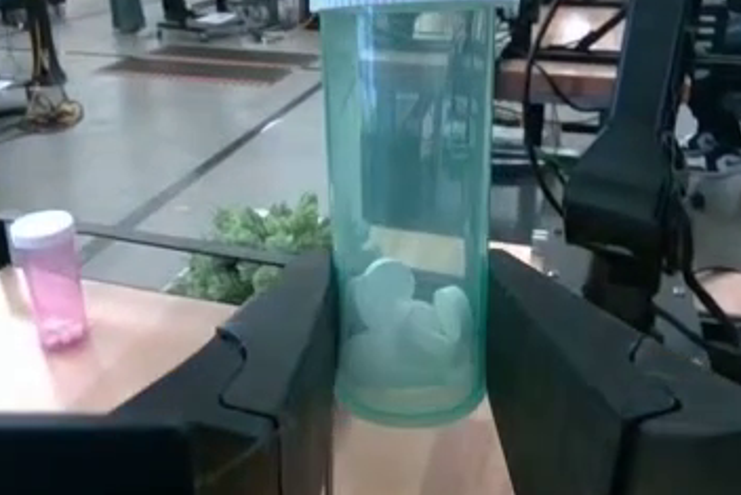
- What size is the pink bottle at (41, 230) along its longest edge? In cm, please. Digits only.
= 6.6
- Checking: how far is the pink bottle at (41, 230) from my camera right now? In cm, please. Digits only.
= 30.7
